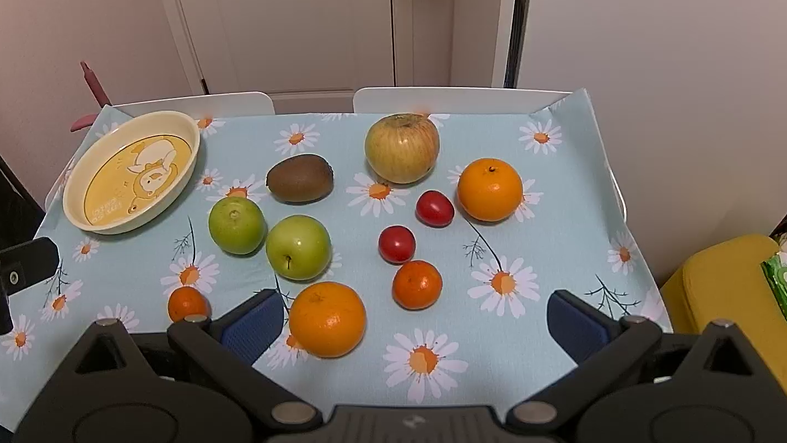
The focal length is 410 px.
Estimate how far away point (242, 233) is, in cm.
32.9
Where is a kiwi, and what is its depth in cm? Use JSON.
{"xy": [300, 177], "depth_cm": 37.9}
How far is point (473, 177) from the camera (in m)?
0.36
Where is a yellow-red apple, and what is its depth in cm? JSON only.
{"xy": [402, 148], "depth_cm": 37.0}
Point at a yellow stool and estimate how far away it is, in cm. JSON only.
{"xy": [737, 299], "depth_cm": 63.8}
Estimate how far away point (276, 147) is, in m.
0.45
